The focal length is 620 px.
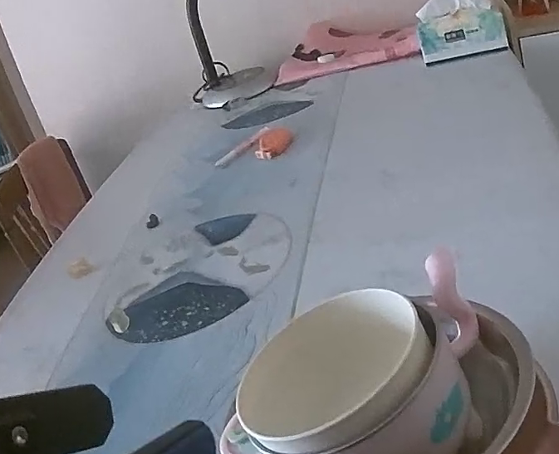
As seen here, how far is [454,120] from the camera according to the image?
852mm

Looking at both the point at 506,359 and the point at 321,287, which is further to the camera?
the point at 321,287

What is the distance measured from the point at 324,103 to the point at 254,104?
205 millimetres

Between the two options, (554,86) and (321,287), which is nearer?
(321,287)

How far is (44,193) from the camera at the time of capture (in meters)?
1.573

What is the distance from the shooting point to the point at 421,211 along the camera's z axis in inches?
26.18

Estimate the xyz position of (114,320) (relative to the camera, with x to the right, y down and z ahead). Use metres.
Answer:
(-0.196, 0.105, 0.703)

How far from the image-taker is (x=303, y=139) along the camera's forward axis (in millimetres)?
985

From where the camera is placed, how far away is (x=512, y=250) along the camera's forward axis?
0.545m

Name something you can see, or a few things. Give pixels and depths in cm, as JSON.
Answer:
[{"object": "cream bowl", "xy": [335, 373], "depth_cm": 31.4}, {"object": "pink spoon handle", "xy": [449, 283], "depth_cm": 35.0}, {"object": "metal plate", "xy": [503, 382], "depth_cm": 32.0}]

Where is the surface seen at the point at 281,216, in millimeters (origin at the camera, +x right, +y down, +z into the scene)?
(2, -14, 776)

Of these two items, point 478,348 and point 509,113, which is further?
point 509,113

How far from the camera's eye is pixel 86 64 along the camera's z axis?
161.4 centimetres

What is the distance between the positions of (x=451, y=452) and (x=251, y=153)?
0.771m

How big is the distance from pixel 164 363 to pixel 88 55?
124.5cm

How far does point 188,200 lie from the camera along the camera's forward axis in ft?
3.059

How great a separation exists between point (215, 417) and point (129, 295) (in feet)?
0.943

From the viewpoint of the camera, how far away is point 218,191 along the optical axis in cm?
92.0
